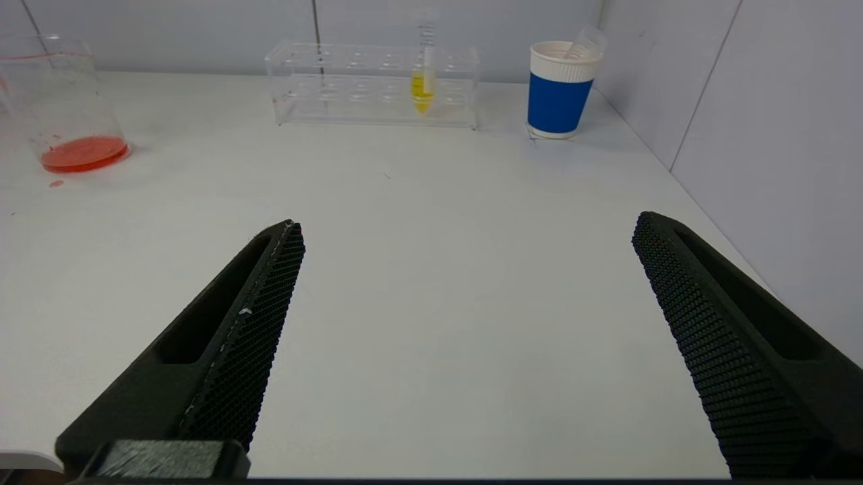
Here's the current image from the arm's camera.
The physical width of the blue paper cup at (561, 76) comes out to 2.5 inches.
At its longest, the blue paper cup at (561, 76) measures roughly 4.4 inches.
